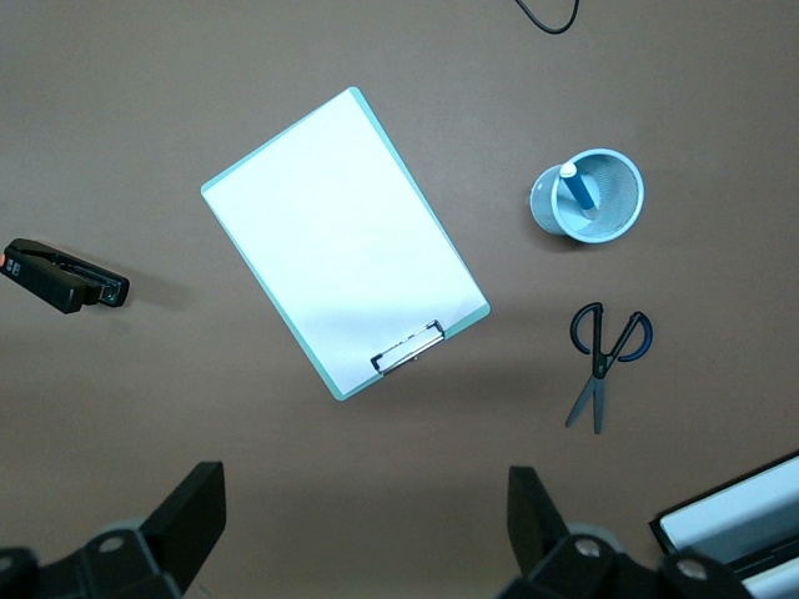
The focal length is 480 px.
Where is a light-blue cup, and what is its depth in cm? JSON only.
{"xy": [608, 184], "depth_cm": 52.0}
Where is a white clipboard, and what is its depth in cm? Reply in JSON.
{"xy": [322, 211], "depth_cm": 57.1}
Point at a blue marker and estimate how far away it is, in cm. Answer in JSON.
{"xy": [572, 180], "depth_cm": 46.2}
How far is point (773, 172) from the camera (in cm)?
54.9
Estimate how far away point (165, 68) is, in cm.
55.5
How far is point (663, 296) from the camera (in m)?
0.572
